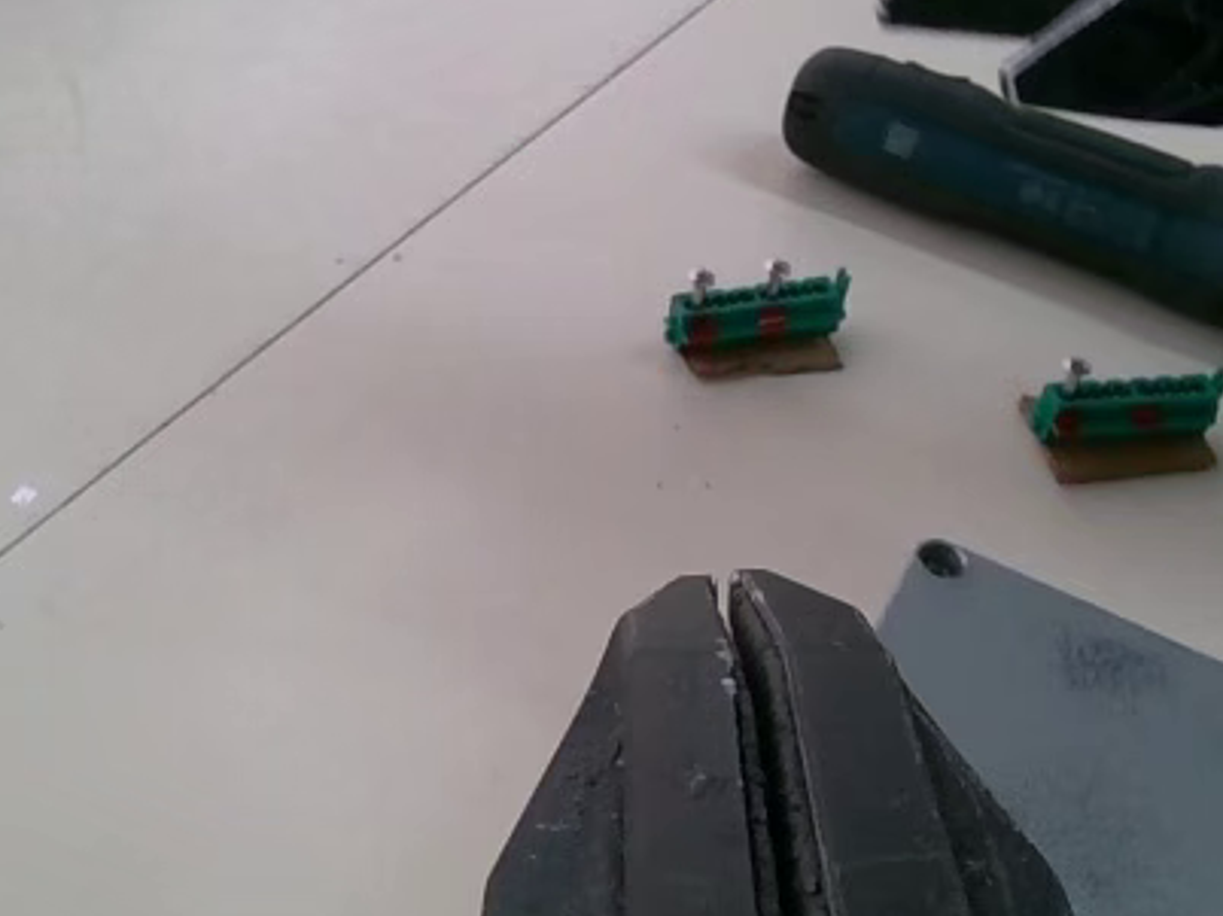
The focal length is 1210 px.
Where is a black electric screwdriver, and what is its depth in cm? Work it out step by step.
Location: (1069, 202)
Edges: (1163, 302), (1209, 170)
Span in the image = √((1209 − 1163)² + (302 − 170)²) = 140 px
Actual span ≈ 3.5 cm
Depth = focal length × actual span / span in the image = 1210 × 3.5 / 140 = 30.2 cm
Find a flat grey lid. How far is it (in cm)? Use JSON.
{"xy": [1124, 762], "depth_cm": 16.6}
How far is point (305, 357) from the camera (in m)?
0.298
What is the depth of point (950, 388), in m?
0.309
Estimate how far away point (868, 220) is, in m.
0.357
